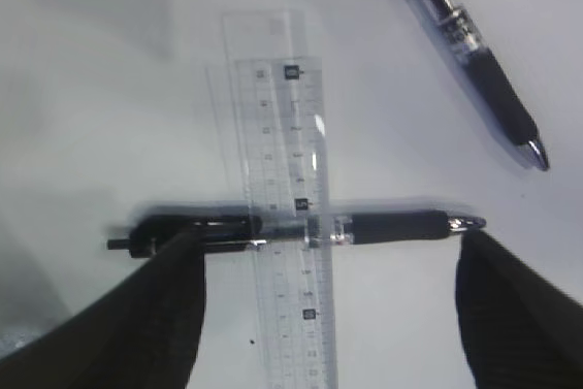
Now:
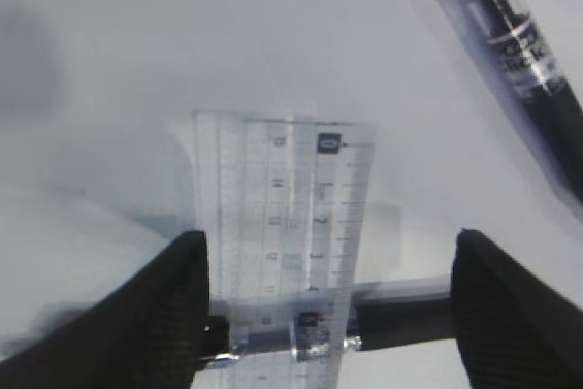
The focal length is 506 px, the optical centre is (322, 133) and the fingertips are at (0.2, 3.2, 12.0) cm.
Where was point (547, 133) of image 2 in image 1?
[479, 88]
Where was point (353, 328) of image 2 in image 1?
[349, 228]
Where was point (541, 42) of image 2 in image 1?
[469, 24]
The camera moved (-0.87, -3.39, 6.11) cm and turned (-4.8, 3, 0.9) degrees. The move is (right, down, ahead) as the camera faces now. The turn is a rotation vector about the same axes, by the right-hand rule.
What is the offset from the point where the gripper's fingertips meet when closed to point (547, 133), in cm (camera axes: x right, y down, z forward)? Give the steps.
In image 1: (479, 88)
Lens distortion: small
Without the rotation = (479, 88) rotated by (4.8, -3, -0.9) degrees = (451, 44)
Disparity in x = 451 − 547 = -96 px
Pixels from centre = 451 − 322 = 129 px
Depth = (focal length × move right − pixels from centre × move ahead) / disparity = (506 × (-0.87) − 129 × 6.11) / (-96) = (-440.22 − 788.19) / (-96) = -1228.41 / (-96) = 12.8 cm
Right of the camera = (x − centre x) × depth / focal length = (547 − 322) × 12.8 / 506 = 5.7 cm
Down from the camera = (y − centre y) × depth / focal length = (133 − 133) × 12.8 / 506 = 0.0 cm
From the fingertips = (right, down, depth) − fingertips = (5.7, 0.0, 12.8) − (0.2, 3.2, 12.0) = (5.5, -3.2, 0.8) cm
If I closed now, would that point be between the fingertips? no
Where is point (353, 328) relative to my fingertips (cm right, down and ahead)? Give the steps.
In image 1: (349, 228)
Lens distortion: small
Without the rotation = (349, 228) rotated by (4.8, -3, -0.9) degrees = (323, 184)
Disparity in y = 184 − 328 = -144 px
Pixels from centre = 184 − 133 = 51 px
Depth = (focal length × move down − pixels from centre × move ahead) / disparity = (506 × (-3.39) − 51 × 6.11) / (-144) = (-1715.34 − 311.61) / (-144) = -2026.95 / (-144) = 14.1 cm
Right of the camera = (x − centre x) × depth / focal length = (353 − 322) × 14.1 / 506 = 0.9 cm
Down from the camera = (y − centre y) × depth / focal length = (328 − 133) × 14.1 / 506 = 5.4 cm
From the fingertips = (right, down, depth) − fingertips = (0.9, 5.4, 14.1) − (0.2, 3.2, 12.0) = (0.7, 2.2, 2.1) cm
If I closed now, would that point be between the fingertips? no
